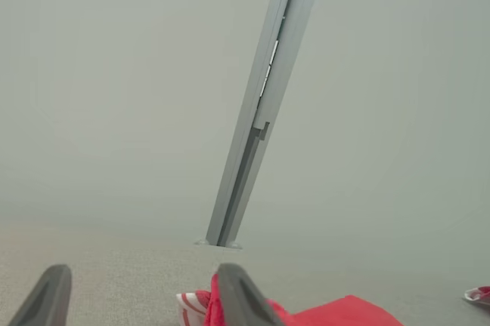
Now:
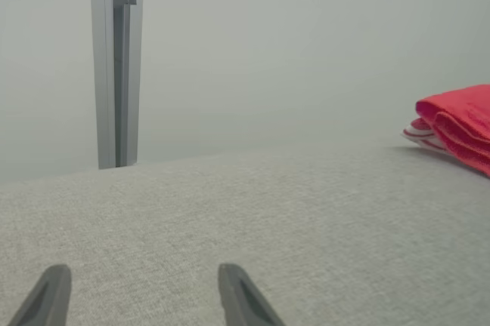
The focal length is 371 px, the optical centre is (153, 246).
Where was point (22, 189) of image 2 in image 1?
[167, 247]
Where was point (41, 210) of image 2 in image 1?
[177, 261]
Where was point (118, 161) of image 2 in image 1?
[219, 242]
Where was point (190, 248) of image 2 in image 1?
hidden
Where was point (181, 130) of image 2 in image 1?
[272, 229]
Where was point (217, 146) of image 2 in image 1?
[298, 248]
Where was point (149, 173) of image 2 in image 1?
[238, 258]
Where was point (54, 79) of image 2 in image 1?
[194, 177]
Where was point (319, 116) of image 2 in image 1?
[393, 247]
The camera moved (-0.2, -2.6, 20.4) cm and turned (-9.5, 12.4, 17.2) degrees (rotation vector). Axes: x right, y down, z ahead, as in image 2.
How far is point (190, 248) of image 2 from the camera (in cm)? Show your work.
Same point in image 1: hidden, so can't triangulate
Depth by eye: about 18.4 cm
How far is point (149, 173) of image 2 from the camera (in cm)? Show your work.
Same point in image 1: (238, 258)
Lens distortion: small
With the camera's turn undone = (238, 258) rotated by (9.5, -12.4, -17.2) degrees = (148, 184)
Disparity in y = 184 - 173 = 11 px
Pixels from centre = 184 - 246 = -62 px
Depth = (focal length * move down - pixels from centre * move ahead) / disparity = (371 * (-2.6) - (-62) * 20.4) / 11 = (-964.6 - (-1264.8)) / 11 = 300.2 / 11 = 27.3 cm
